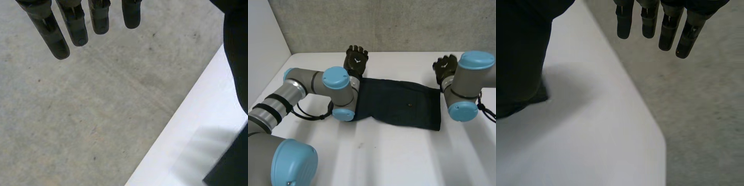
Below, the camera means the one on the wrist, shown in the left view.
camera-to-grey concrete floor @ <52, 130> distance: 48 cm
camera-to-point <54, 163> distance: 47 cm
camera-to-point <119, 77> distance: 51 cm
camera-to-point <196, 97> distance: 45 cm
